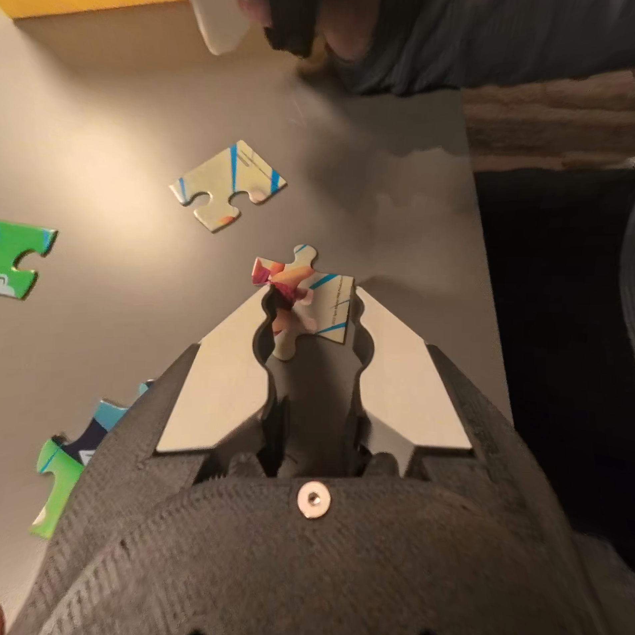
(1) Who's farther from the camera here, the spot at [2, 206] or the spot at [526, 124]?
Solution: the spot at [526, 124]
(2) ok so the spot at [445, 459] and the spot at [624, 506], which one is further away from the camera in this shot
Solution: the spot at [624, 506]
(3) At what distance from the camera does the spot at [25, 301] appear? Roughly is fine.
Solution: 0.15 meters
(4) At what distance from the camera does the spot at [629, 276] appear? Roughly is fine.
Solution: 0.16 meters
(5) Give an estimate of the distance between the spot at [526, 124] and the spot at [585, 113]. Roughly is fine.
Solution: 0.27 meters
(6) For this image, determine the depth of the spot at [585, 113]. Roughly is fine.
Solution: 1.10 meters
